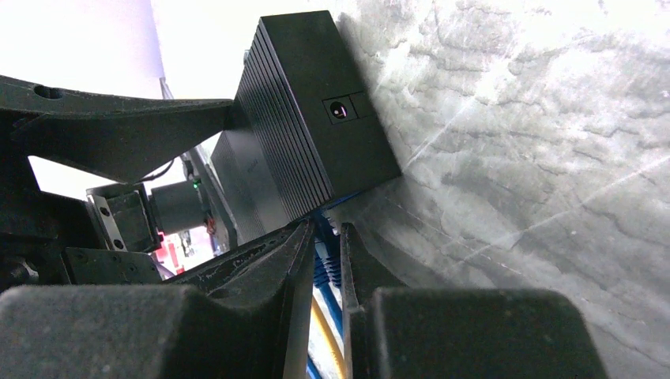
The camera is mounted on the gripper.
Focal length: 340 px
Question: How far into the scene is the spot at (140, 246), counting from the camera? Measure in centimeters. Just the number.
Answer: 37.9

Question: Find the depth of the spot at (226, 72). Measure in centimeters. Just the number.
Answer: 26.7

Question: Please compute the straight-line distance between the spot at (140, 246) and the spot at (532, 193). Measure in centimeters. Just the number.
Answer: 40.7

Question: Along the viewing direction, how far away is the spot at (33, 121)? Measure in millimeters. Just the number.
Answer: 127

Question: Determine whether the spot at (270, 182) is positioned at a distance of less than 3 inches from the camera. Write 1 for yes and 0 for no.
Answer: 0

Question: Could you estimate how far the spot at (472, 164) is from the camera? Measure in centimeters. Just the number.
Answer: 9.4

